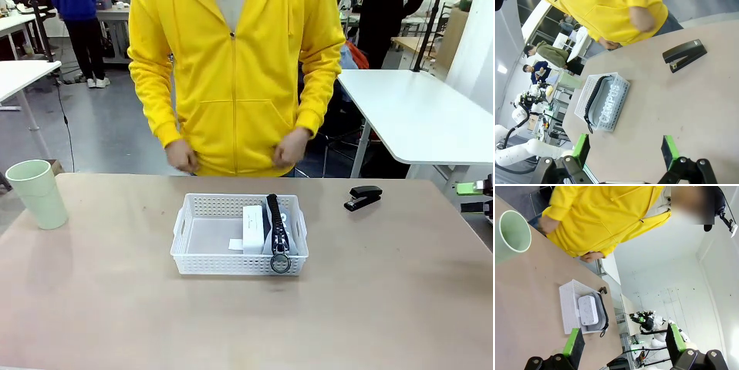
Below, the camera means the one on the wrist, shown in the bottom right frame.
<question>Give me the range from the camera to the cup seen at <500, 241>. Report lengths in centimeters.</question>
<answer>~20.4 cm</answer>
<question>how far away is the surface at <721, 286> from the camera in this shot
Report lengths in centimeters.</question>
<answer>~272.1 cm</answer>
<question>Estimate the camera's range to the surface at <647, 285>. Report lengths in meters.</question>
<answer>~3.873 m</answer>
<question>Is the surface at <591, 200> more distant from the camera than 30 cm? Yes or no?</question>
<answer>yes</answer>
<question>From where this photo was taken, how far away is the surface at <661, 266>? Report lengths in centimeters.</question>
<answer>~392.6 cm</answer>
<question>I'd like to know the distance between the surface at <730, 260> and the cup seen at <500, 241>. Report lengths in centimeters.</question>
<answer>~298.1 cm</answer>
